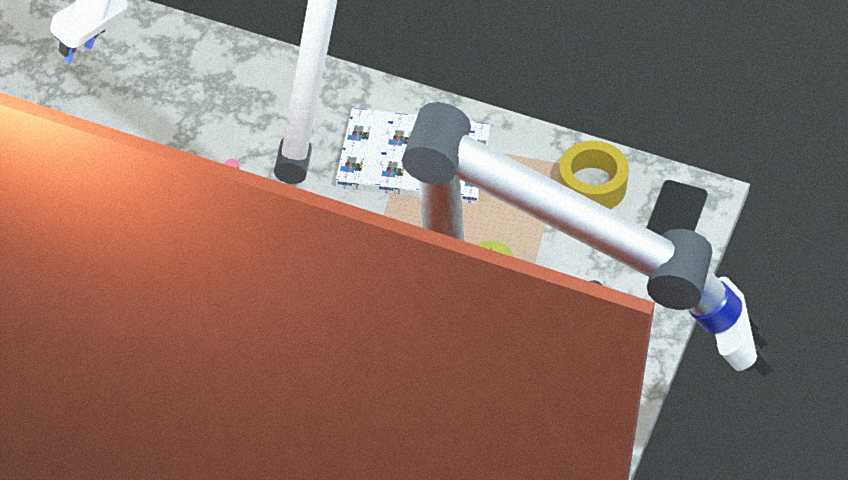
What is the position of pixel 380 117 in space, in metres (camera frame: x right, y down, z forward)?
(-0.073, -0.205, 3.633)

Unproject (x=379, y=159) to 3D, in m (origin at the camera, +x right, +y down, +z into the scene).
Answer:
(-0.073, -0.133, 3.577)

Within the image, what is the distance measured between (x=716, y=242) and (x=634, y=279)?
15.6 cm

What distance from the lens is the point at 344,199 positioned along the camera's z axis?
11.640 feet

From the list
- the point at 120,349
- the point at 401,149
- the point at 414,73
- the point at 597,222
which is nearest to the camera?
the point at 597,222

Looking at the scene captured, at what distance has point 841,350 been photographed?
4.199 m

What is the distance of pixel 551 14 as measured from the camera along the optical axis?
474.4 cm

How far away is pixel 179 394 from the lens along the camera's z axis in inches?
133.29

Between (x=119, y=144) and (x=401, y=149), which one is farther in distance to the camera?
(x=401, y=149)

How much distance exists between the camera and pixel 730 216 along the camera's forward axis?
3.529 m

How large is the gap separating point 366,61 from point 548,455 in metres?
1.727

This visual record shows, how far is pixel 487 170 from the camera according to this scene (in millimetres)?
2851

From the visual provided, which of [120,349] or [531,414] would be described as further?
[120,349]

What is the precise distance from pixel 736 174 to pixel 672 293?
161.8cm

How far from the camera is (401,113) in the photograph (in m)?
3.639

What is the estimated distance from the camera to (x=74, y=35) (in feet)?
10.291

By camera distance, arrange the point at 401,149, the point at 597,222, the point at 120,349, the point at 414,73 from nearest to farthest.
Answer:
the point at 597,222
the point at 120,349
the point at 401,149
the point at 414,73

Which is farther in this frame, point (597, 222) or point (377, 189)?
point (377, 189)

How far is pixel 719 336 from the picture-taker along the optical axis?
295.9cm

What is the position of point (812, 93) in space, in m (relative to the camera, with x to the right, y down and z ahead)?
(0.824, -0.311, 4.606)

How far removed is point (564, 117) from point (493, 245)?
1.210 metres

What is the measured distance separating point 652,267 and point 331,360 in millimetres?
522

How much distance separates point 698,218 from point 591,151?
0.678ft
